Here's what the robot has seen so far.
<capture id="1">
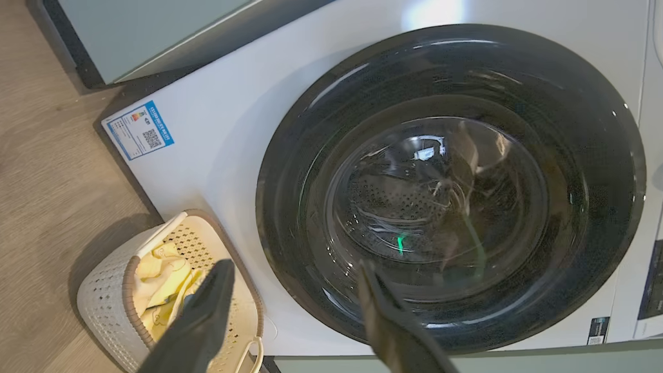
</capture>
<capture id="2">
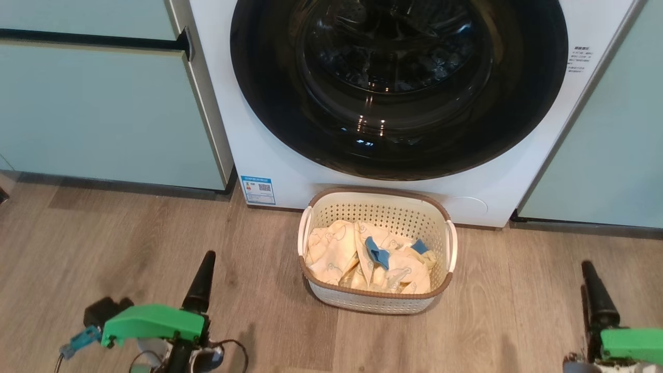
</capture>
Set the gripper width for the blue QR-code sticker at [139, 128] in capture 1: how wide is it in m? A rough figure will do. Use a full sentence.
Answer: A gripper closing on the blue QR-code sticker at [139, 128] in capture 1 needs an opening of about 0.07 metres.
